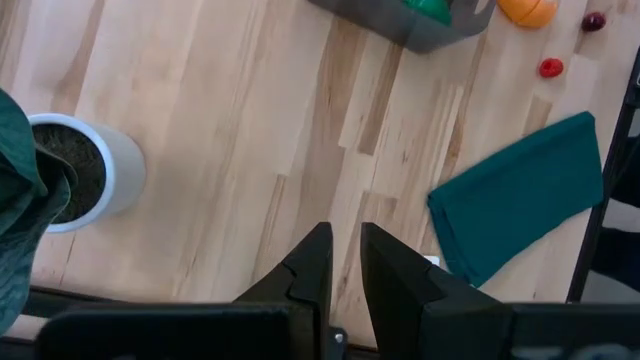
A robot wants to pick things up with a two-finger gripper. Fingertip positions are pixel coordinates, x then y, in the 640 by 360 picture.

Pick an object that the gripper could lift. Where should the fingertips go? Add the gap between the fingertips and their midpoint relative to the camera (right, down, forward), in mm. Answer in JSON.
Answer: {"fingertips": [[542, 52], [551, 86]], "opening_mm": 44, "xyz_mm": [282, -142, 402]}

